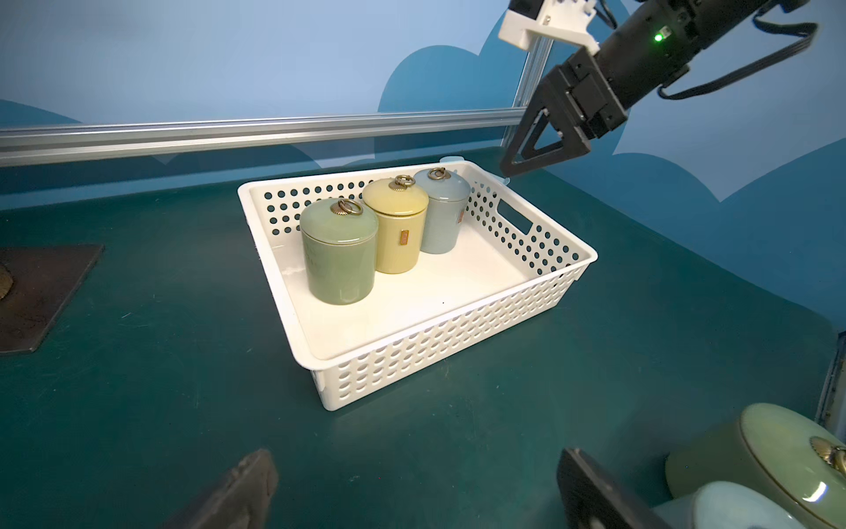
How far in front of the tool tip does the white perforated basket near [471, 291] sit along the gripper's axis, ignoring sideways offset? [cm] Reply in plain English.
27.1 cm or so.

What is the projected distance from the fingertips to the green canister near [339, 225] along the approach direction? [cm] Reply in plain English.
Roughly 21.7 cm.

Where does the pale blue-grey tea canister near [447, 188] lie vertically with respect to the gripper's line of approach, according to the wrist camera? [cm] Reply in plain English.
Should be 2.4 cm up.

